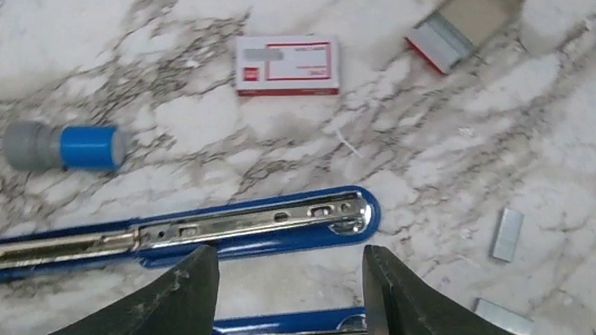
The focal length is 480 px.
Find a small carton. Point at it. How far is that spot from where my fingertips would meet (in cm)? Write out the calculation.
Where the fingertips would meet: pixel (292, 256), depth ≈ 14.9 cm
Small carton: pixel (286, 63), depth ≈ 32.1 cm
Forward = object depth − fingertip depth = 32.1 − 14.9 = 17.2 cm
Right of the fingertips ≈ -1.2 cm
Down from the fingertips ≈ -10.6 cm
Total distance = √(forward² + right² + down²) = √(17.2² + (-1.2)² + (-10.6)²) = 20.2 cm
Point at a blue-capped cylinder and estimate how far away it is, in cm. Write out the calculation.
Location: (41, 147)
Opposite edges: (64, 127), (64, 167)
Size in the image = 167 − 127 = 40 px
Physical size ≈ 2.5 cm
Depth = focal length × physical size ÷ size in the image = 480 × 2.5 ÷ 40 = 30.0 cm
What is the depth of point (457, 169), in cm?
31.5
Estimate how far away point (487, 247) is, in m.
0.30
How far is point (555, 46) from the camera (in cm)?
33.3
